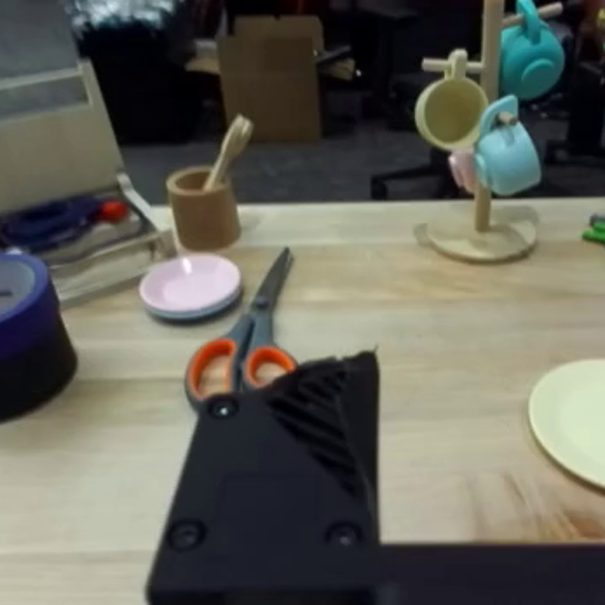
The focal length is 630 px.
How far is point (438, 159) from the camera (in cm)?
278.3
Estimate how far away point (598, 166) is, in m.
2.781
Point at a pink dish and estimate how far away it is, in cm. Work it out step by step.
Position in the image: (190, 285)
Opposite edges: (139, 292), (239, 275)
Span in the image = √((239 − 139)² + (292 − 275)²) = 101 px
Physical span ≈ 7.9 cm
Distance = focal length × physical span / span in the image = 630 × 7.9 / 101 = 49.3 cm
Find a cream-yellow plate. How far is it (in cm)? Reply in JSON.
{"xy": [604, 421], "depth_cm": 40.6}
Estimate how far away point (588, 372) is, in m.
0.443
